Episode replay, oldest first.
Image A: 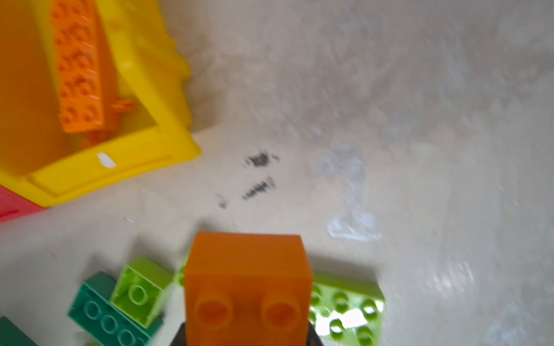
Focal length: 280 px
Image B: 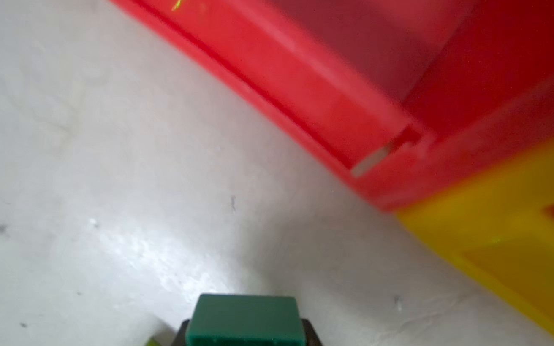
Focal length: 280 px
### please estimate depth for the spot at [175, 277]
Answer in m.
0.126 m

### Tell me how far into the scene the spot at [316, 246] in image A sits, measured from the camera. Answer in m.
0.192 m

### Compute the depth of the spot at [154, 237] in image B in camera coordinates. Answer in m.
0.124 m

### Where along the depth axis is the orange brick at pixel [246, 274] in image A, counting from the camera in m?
0.069 m

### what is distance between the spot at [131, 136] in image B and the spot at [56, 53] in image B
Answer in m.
0.049 m

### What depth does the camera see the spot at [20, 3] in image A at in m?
0.188 m

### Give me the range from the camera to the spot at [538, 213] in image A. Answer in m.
0.178 m

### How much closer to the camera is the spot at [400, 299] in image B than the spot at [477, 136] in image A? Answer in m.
0.055 m

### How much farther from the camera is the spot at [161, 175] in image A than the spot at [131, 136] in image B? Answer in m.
0.080 m

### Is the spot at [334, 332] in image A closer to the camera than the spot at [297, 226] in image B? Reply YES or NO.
NO

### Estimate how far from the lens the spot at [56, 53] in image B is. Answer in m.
0.118 m

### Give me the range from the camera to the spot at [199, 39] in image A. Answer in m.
0.191 m

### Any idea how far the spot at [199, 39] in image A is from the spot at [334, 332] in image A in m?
0.195 m

